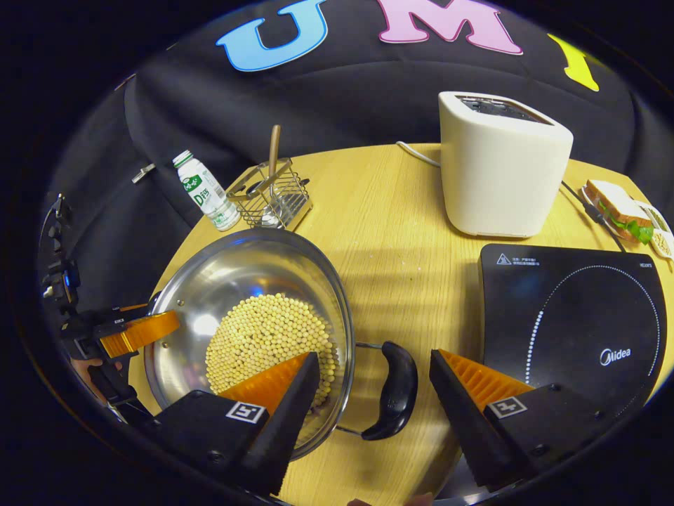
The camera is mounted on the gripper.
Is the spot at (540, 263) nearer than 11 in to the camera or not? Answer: Yes.
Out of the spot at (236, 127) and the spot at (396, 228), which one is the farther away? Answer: spot at (236, 127)
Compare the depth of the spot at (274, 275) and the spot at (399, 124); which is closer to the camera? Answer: spot at (274, 275)
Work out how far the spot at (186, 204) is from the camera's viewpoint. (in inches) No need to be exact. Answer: 25
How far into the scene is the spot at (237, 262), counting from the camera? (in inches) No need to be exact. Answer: 10
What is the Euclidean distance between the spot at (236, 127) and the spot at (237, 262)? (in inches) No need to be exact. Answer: 20
